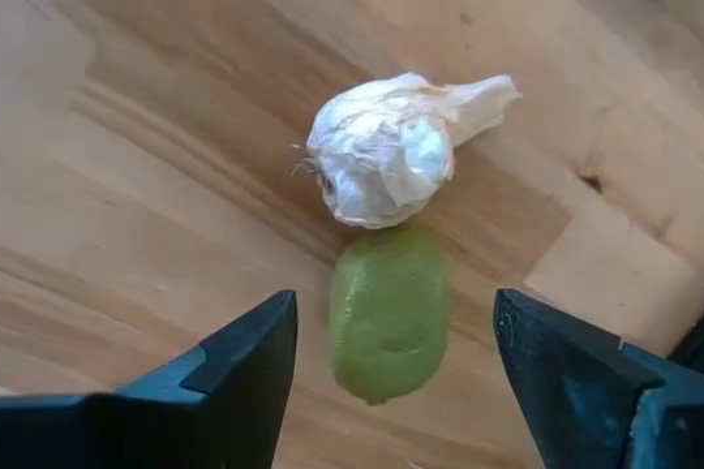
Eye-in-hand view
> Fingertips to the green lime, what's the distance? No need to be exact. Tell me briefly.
Close to 2 cm.
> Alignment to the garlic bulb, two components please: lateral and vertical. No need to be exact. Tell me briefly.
0 cm left and 4 cm up in the gripper frame.
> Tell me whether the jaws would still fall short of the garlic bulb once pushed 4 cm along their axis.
nope
